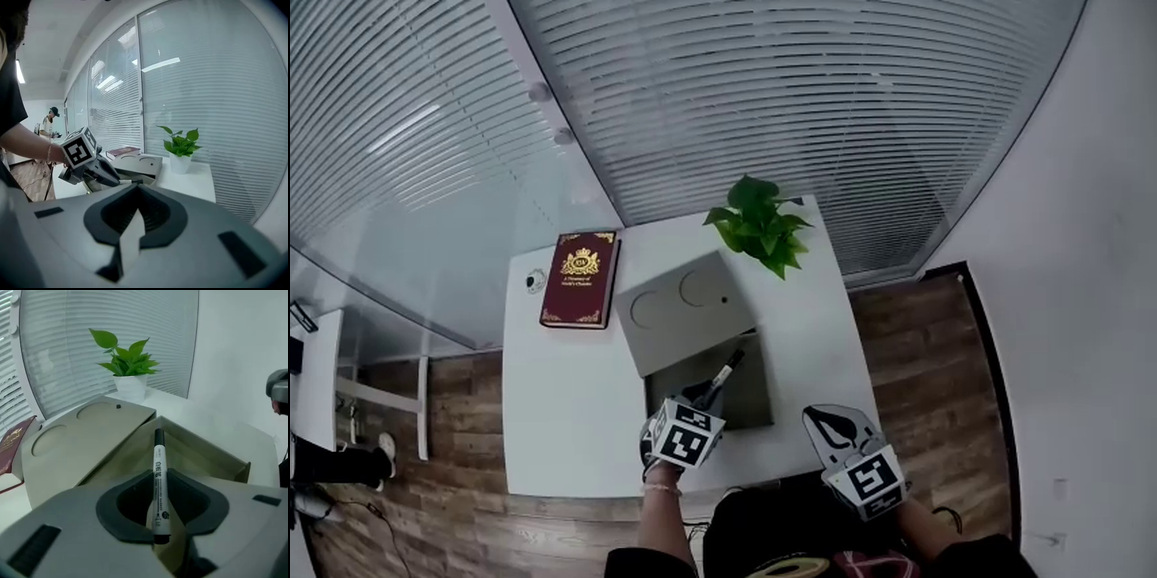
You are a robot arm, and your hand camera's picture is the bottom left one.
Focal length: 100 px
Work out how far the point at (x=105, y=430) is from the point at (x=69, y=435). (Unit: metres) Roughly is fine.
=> 0.07
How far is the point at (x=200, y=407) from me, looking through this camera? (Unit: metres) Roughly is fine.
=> 0.29
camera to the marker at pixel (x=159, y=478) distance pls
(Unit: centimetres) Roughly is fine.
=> 11
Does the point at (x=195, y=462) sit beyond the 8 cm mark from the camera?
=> Yes
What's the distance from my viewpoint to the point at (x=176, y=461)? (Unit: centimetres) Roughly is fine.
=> 16
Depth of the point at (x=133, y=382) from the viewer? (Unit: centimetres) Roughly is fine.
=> 25
